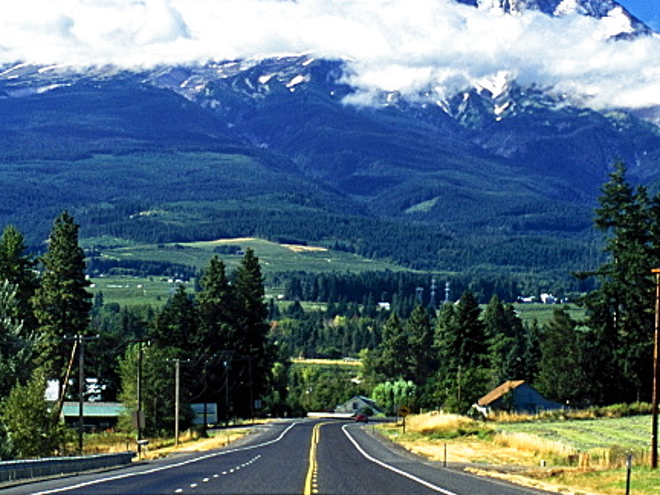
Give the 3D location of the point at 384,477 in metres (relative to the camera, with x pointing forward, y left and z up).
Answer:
(46.16, -1.86, -7.99)

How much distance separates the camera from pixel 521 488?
42565 mm

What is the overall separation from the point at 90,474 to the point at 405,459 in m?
25.3

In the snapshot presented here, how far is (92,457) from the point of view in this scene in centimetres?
5867

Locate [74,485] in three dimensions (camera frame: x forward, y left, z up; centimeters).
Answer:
(3817, 747, -693)

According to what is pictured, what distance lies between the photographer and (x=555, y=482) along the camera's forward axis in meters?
47.7

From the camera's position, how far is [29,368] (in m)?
76.8

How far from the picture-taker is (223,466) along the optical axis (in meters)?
53.6

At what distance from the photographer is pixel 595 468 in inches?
2171

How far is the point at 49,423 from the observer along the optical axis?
64.9 meters

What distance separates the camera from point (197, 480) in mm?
40876

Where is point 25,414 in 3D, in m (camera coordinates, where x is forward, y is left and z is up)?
(62.28, 14.58, -8.00)

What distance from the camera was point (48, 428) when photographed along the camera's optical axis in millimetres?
64606
